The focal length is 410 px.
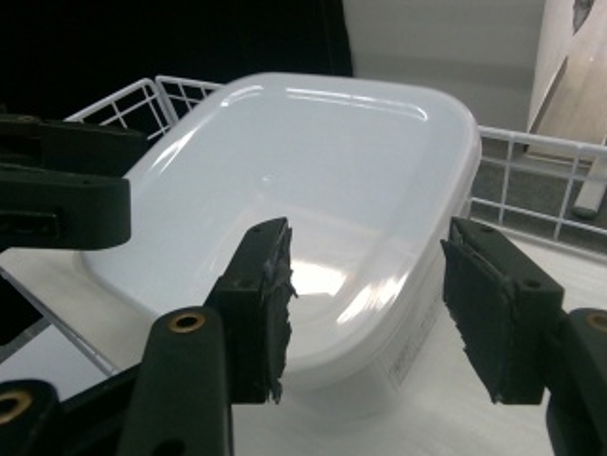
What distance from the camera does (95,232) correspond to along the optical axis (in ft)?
0.45

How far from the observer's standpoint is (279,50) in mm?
1404

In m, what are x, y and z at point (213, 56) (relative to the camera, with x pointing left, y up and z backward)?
(0.275, 0.530, -1.290)

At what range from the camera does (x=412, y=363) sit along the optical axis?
154 millimetres

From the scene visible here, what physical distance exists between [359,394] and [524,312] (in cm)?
8.4

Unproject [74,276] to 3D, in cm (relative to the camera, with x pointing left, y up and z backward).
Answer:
(12.6, -2.7, -23.7)

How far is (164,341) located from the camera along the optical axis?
0.07 meters

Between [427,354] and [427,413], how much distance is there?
2.3 centimetres

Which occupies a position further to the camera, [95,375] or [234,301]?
[95,375]

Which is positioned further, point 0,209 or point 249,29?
point 249,29

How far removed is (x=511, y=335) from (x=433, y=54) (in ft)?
5.56

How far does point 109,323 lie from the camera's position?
0.20 meters

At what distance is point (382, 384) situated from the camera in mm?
138

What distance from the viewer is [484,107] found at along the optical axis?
156.3 cm

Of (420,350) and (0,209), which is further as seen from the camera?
(420,350)

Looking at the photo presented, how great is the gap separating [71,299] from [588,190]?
1522mm

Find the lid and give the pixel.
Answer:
(312,181)

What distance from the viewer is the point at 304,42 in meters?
1.42
